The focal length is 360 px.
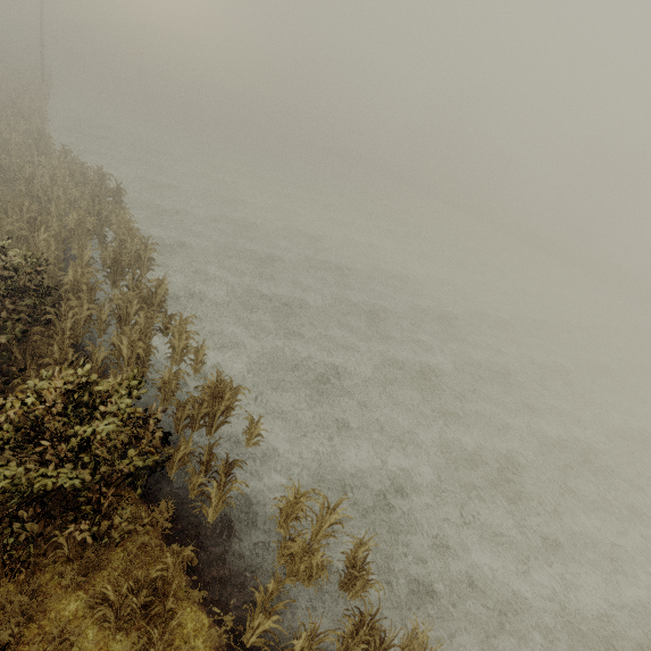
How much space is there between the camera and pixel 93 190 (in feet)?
61.7

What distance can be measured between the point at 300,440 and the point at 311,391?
234cm

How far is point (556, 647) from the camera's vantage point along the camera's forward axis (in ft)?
27.1

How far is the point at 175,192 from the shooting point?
26334 mm

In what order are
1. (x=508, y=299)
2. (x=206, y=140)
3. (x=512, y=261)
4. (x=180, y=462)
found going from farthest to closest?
(x=206, y=140)
(x=512, y=261)
(x=508, y=299)
(x=180, y=462)

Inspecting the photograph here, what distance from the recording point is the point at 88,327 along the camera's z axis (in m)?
11.1

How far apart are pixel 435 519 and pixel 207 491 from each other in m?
6.35

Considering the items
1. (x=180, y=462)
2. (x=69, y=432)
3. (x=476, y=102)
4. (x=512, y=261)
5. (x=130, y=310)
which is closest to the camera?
(x=69, y=432)

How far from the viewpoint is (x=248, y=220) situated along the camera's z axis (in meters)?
26.1

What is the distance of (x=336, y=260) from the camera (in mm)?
24807

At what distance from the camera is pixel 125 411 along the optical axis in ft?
21.8

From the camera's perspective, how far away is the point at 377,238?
3372 centimetres

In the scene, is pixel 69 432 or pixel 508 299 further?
pixel 508 299

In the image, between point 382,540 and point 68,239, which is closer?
point 382,540

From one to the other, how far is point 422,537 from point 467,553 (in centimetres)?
131

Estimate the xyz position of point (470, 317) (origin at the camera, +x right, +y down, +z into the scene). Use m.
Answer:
(9.47, -0.49, 23.75)

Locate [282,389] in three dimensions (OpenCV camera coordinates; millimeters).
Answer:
(-1516, 2246, 12674)

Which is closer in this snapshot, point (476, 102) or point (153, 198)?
point (153, 198)

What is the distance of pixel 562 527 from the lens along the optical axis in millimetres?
11363

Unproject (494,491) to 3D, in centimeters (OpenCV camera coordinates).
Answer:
(554, 544, 1175)
